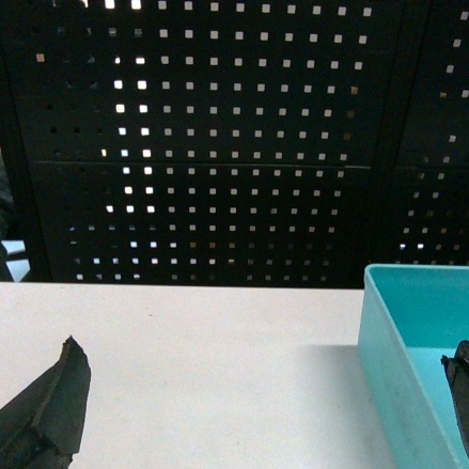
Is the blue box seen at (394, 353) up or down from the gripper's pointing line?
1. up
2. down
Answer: 2
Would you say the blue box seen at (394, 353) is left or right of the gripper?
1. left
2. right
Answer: 2
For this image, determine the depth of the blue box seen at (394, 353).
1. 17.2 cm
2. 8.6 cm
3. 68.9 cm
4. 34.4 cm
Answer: 4
